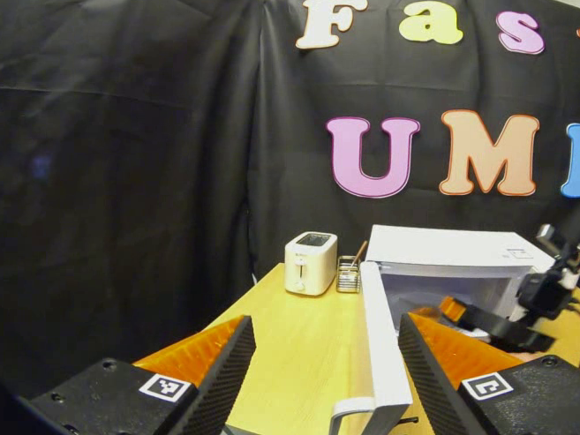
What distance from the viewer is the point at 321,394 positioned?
42.9 centimetres

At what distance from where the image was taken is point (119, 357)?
575 mm

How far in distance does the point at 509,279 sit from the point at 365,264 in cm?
31.0

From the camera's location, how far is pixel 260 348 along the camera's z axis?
57.4 centimetres

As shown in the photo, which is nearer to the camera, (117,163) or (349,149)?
(117,163)

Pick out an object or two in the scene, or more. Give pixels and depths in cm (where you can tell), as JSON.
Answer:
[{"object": "pale yellow wooden tabletop", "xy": [293, 347], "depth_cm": 58.1}, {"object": "little wire holder", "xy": [346, 276]}, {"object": "white oven door", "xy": [381, 347], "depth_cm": 25.8}, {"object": "small white toaster", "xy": [311, 263], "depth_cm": 78.7}]

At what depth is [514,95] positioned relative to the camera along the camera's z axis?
66.2cm

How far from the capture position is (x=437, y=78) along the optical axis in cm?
77.8

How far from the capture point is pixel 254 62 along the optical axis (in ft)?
3.139

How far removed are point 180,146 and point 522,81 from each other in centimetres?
119.0

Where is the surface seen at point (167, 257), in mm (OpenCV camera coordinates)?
(-359, 135, 764)

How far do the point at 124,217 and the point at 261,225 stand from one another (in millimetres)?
567

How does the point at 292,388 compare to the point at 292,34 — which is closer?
the point at 292,388

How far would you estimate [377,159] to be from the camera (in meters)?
0.931

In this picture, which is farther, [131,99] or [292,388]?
[131,99]

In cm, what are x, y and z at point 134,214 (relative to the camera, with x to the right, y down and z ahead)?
(-40.2, 0.1, 65.0)

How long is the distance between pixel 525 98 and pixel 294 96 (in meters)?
0.877

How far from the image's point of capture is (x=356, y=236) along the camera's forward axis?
1.021m
